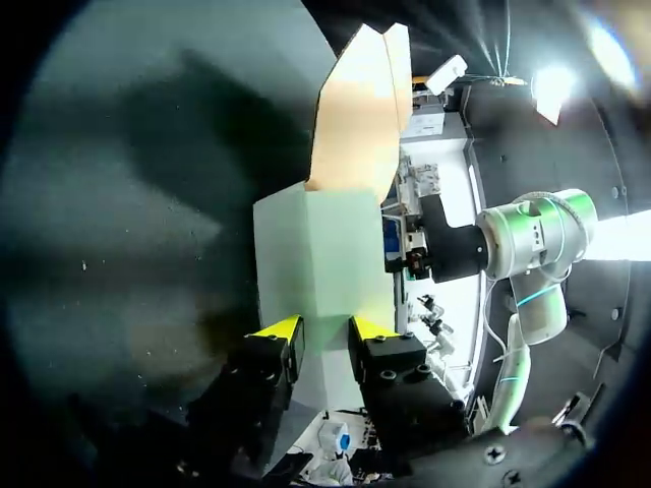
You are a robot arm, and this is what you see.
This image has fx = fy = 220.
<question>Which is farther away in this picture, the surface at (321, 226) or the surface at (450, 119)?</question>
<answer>surface at (450, 119)</answer>
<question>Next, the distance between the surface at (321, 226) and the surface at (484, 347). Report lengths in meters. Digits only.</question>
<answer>5.66</answer>
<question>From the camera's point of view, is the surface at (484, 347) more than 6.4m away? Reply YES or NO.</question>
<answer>NO</answer>
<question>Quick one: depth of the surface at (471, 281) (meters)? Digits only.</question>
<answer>3.98</answer>
